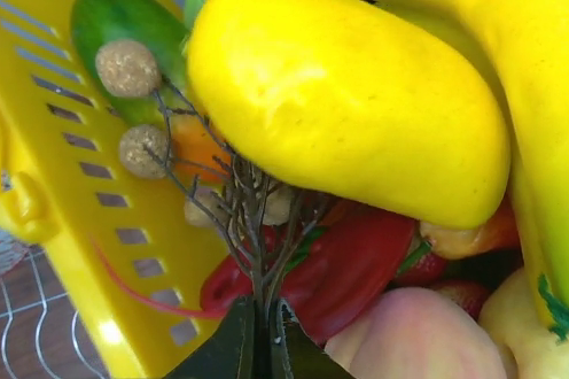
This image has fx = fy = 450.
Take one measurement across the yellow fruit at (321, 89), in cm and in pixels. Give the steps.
Physical size ≈ 10.5 cm
Endpoints: (188, 45), (509, 152)
Size in the image = √((509 - 188)² + (152 - 45)²) = 338 px
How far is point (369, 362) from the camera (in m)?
0.159
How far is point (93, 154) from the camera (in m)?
0.200
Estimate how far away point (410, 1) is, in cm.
15.8
